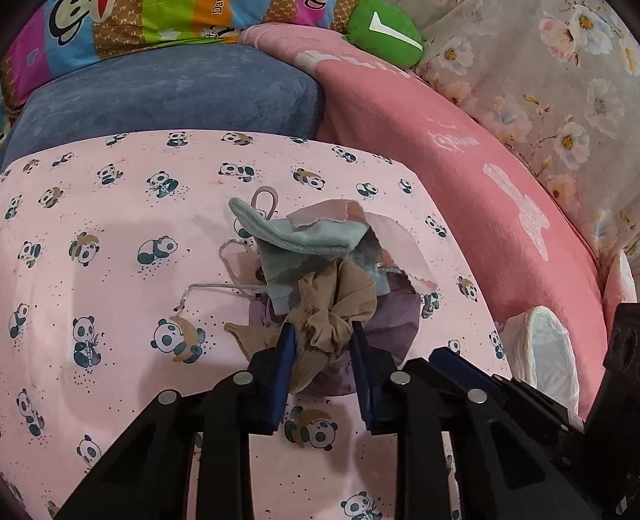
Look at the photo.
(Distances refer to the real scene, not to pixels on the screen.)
Query: Measure the straight-line distance from point 180,294 to point 135,128. No need to be exact.
Result: 33 cm.
Query: How far does the camera sit from point 255,399? No need to be exact.
Result: 7 cm.
Query: Tell me which of point 135,128 and point 359,47 is more distant from the lens.
Result: Point 359,47.
Query: In this photo, does point 333,443 lie less than 23 cm from the point the shot was taken from? (Y/N)
Result: Y.
